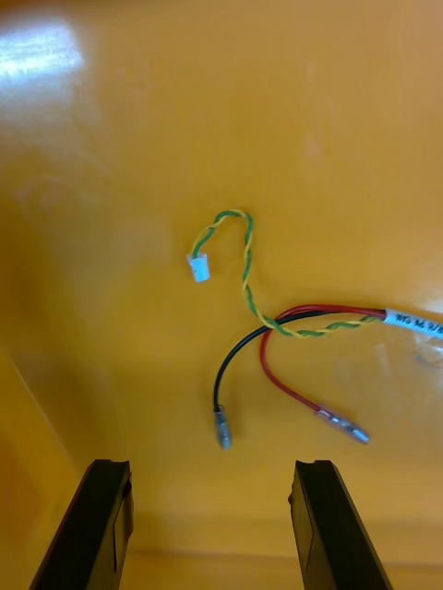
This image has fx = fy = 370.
If I'm looking through this camera, how far away is the spot at pixel (x=256, y=239), in meters? Tell me briefly.
That's 0.112 metres.
State how much farther from the camera the spot at pixel (x=57, y=355) is than the spot at pixel (x=209, y=300). (Unit: meters) Tell me briefly.
Around 0.022 metres deeper.
Distance of the spot at pixel (x=133, y=246) from camera < 0.2 metres? (yes/no)
Yes
Check whether the spot at pixel (x=270, y=369) lies at a greater depth than the spot at pixel (x=406, y=525). (yes/no)
No
the depth at the spot at pixel (x=187, y=65), in meters? Tell me briefly.
Depth: 0.091 metres.
